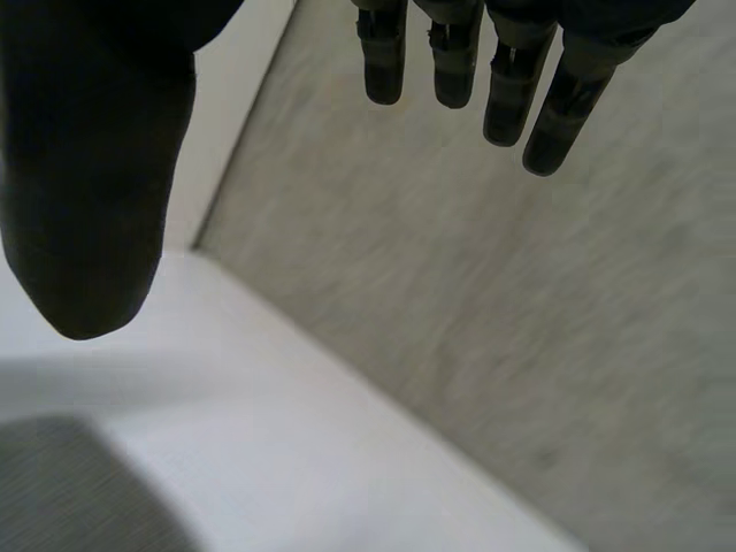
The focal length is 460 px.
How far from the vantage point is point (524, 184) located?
0.643 metres

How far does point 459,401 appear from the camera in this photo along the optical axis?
665 mm

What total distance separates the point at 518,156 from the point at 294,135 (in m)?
0.431

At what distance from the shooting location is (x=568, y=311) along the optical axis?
60.0 centimetres

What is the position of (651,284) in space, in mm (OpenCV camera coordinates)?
(354, 15, 554)

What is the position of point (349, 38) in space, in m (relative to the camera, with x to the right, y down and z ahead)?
(-0.027, -0.429, 0.828)

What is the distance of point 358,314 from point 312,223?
0.194 metres

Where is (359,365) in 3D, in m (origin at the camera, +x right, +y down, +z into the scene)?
(-0.008, 0.155, 0.756)

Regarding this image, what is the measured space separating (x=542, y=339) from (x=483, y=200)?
216 millimetres

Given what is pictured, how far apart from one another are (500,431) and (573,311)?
0.195 meters

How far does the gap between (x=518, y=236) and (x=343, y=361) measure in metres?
0.349

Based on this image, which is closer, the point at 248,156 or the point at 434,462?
the point at 434,462

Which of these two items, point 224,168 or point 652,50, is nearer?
point 652,50

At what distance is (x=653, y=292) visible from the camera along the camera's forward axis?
55.2cm

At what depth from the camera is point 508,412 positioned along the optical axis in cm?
62.8

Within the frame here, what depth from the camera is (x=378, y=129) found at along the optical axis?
30.55 inches

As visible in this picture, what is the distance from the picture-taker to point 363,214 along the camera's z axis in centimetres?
77.9

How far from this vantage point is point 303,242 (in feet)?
2.763

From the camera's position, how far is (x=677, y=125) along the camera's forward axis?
55.3 cm

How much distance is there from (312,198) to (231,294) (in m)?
0.231

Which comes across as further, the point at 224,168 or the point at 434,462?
the point at 224,168
